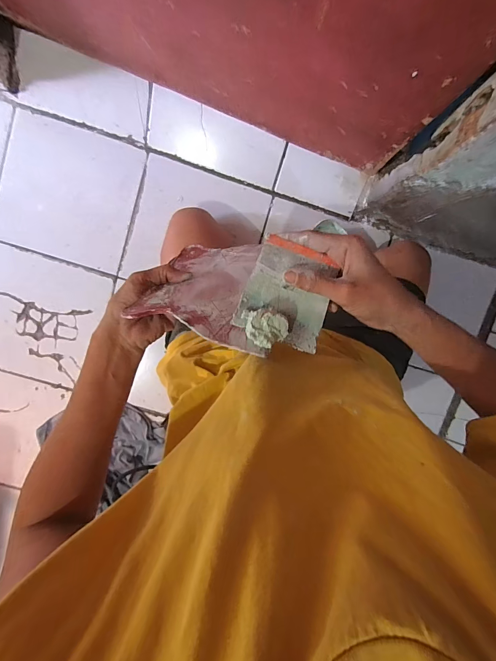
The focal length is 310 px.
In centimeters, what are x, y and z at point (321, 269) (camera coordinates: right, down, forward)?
(7.4, -6.0, 30.7)

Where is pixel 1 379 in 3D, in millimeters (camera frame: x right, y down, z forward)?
(-603, 119, 813)

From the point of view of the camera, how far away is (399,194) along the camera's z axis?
54.4cm

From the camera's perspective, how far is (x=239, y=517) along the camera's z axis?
18.9cm

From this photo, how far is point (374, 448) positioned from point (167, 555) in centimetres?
15.9

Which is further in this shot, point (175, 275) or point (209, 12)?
point (209, 12)

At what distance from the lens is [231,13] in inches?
15.22

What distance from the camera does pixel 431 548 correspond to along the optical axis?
174 mm

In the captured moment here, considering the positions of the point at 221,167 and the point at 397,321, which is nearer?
the point at 397,321

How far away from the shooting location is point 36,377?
0.822 m

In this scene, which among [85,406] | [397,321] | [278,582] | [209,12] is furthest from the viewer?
[209,12]

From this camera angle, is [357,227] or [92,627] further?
[357,227]

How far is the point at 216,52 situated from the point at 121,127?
0.330 m

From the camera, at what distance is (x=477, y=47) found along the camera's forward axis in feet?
0.985

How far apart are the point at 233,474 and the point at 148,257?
0.656 m

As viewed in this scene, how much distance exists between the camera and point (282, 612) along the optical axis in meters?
0.151

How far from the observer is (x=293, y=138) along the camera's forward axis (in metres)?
0.615

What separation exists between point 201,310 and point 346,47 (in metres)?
0.371

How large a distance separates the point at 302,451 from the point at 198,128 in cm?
70.4

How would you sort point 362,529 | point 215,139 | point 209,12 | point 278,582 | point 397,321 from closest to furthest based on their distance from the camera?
point 278,582, point 362,529, point 397,321, point 209,12, point 215,139

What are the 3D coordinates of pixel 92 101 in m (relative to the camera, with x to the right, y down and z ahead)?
(-0.329, -0.490, 0.683)

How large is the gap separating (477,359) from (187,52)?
595mm

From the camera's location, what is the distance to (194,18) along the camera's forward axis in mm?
422
